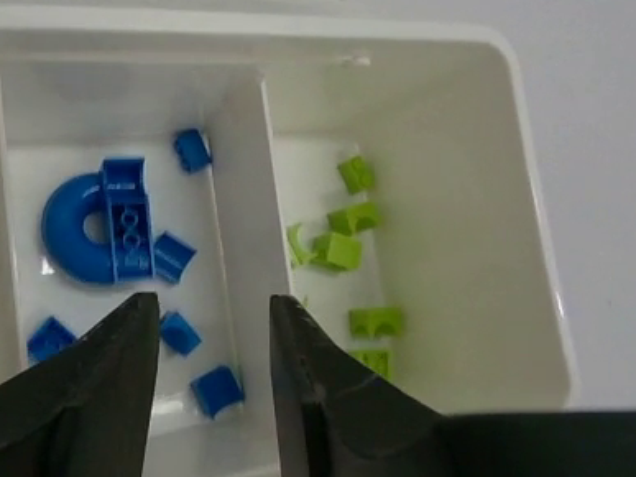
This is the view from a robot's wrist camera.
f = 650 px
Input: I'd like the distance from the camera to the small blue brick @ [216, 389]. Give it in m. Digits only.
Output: 0.259
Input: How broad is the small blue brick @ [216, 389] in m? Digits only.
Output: 0.018
